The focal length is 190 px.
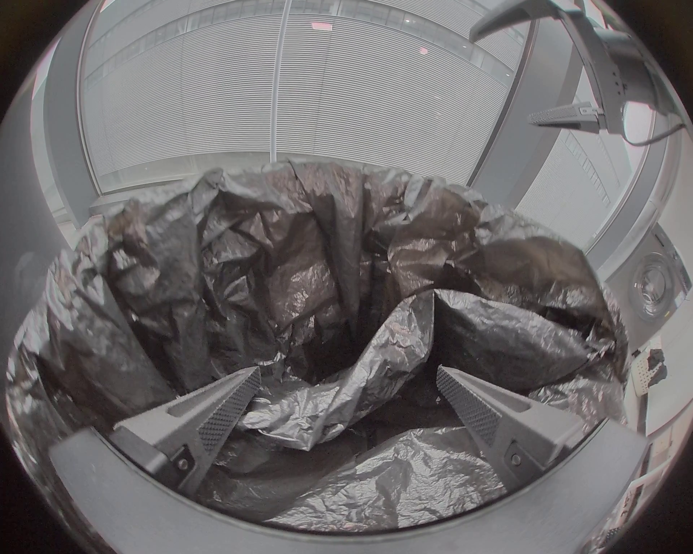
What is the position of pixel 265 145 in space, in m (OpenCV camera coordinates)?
(-0.231, -0.377, 0.437)

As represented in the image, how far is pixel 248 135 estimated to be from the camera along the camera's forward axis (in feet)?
1.339

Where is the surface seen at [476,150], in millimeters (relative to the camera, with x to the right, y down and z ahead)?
(428, -420, 463)

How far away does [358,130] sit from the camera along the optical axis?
1.561 feet

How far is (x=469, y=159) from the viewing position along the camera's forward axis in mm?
482

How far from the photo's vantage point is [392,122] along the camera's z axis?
0.450 m

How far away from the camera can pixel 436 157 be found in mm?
498

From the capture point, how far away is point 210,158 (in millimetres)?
420

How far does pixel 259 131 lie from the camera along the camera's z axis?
407 mm

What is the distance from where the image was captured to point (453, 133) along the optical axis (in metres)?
0.439

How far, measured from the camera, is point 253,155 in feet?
1.459

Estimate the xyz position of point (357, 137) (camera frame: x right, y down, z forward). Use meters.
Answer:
(0.032, -0.427, 0.484)

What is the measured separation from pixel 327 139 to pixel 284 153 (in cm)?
13.6
